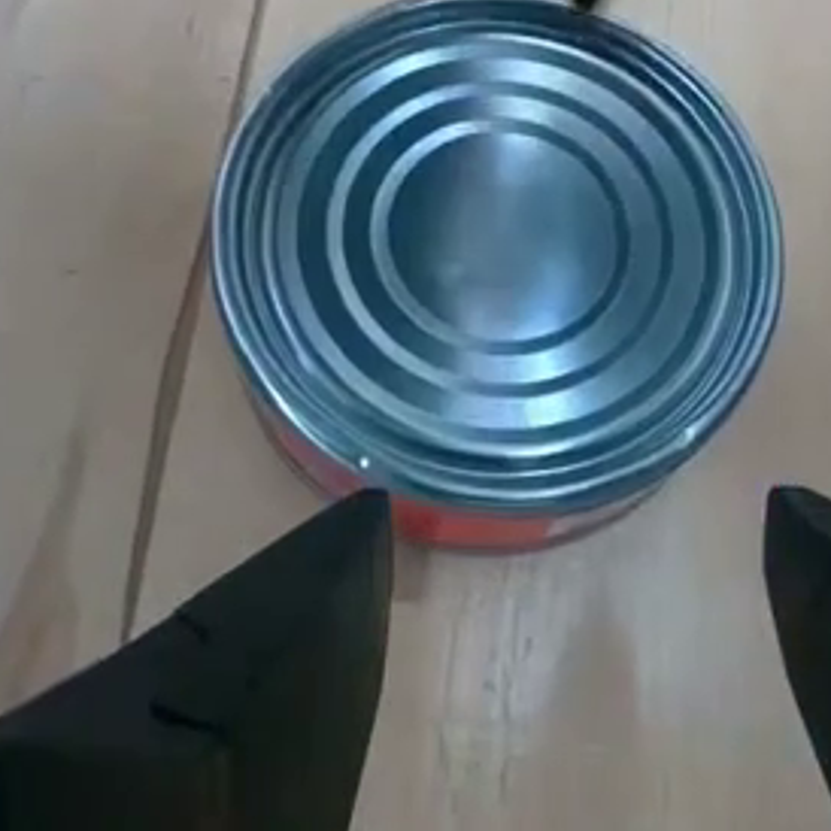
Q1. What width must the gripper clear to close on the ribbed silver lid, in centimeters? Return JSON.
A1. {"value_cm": 8.0}

